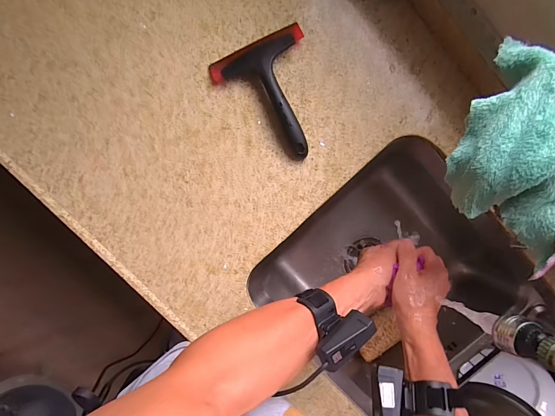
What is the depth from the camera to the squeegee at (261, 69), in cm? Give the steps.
Opposite edges: (295, 22), (295, 159)
Actual size across the line of sight ≈ 19.3 cm
Size in pixels = 159 − 22 = 137 px
Focal length ≈ 320 px
Distance from the camera = focal length × actual size ÷ size in pixels = 320 × 19.3 ÷ 137 = 45.1 cm
